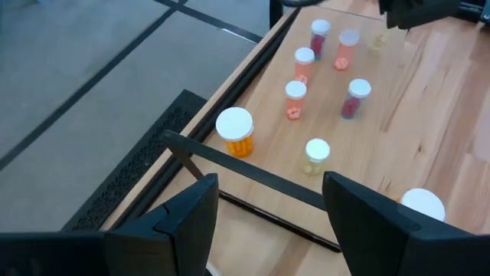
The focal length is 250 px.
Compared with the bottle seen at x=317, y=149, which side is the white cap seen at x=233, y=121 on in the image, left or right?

Left.

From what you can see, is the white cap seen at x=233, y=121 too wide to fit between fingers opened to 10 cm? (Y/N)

N.

